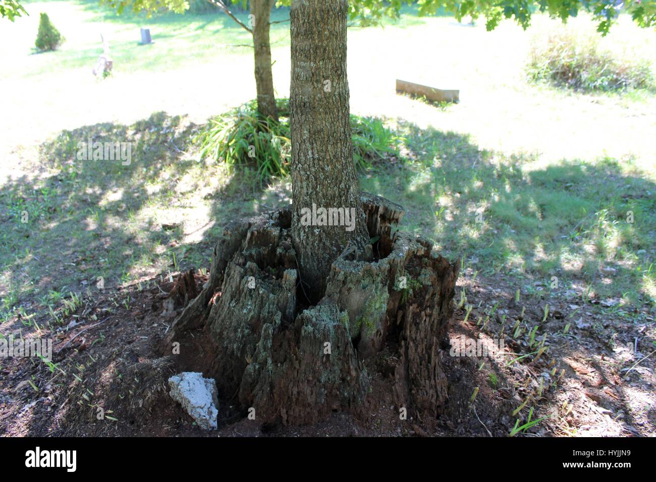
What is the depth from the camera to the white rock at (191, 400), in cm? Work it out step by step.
Edges: (201, 372), (201, 428)
Physical size across the view ≈ 32.2 cm
Size in pixels = 428 − 372 = 56 px
Focal length ≈ 470 px
Depth = focal length × physical size / size in pixels = 470 × 32.2 / 56 = 270.3 cm
